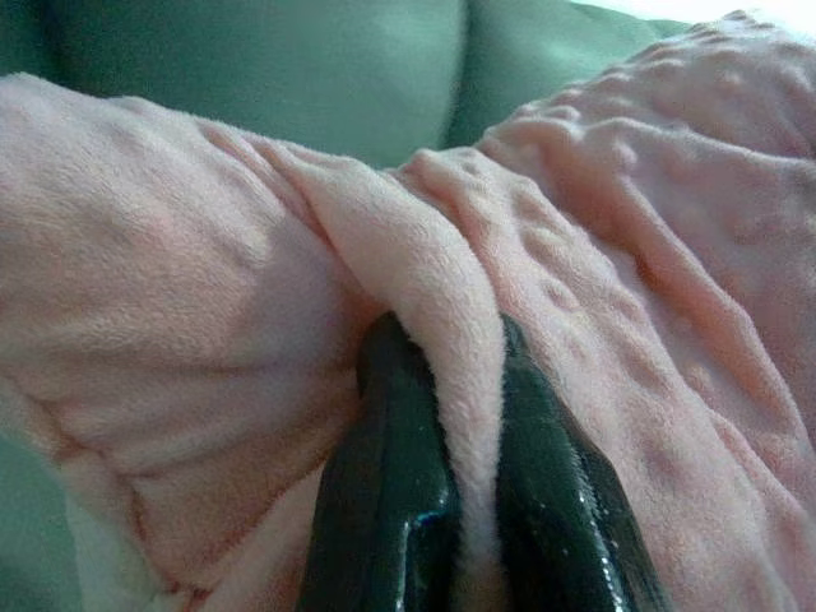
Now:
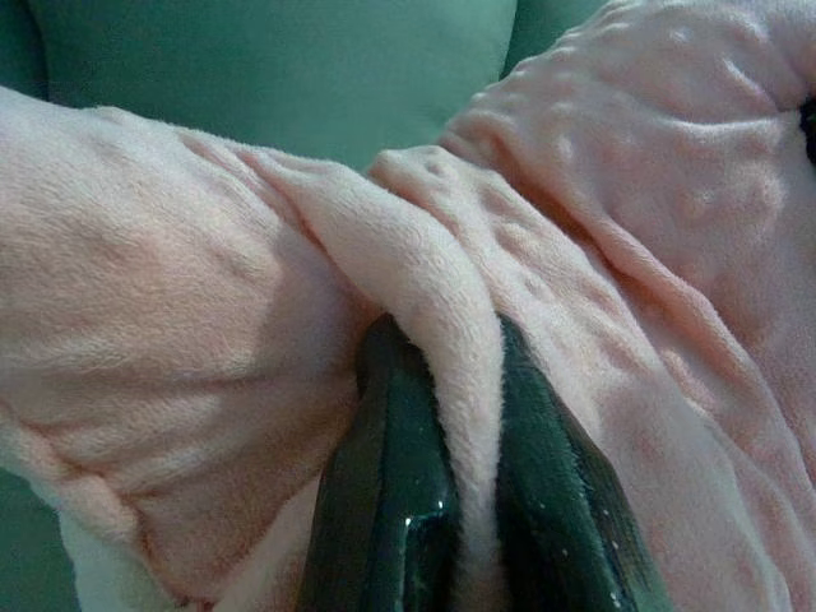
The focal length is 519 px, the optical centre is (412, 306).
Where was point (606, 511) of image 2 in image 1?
on the gripper
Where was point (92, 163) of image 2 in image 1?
moved
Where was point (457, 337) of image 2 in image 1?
moved
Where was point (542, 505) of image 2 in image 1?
on the gripper
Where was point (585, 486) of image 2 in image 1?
on the gripper
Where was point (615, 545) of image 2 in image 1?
on the gripper
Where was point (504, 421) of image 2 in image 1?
on the gripper
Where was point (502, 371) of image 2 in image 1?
on the gripper
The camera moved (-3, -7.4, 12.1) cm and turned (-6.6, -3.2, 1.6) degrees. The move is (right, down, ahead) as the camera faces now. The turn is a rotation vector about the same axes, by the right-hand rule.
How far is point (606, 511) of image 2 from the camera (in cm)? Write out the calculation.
Same point in image 1: it moves with the camera, so can't triangulate
Estimated depth ≈ 5.8 cm
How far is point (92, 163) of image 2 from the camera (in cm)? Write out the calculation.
Same point in image 1: it moved, so can't triangulate
Estimated depth ≈ 7.8 cm
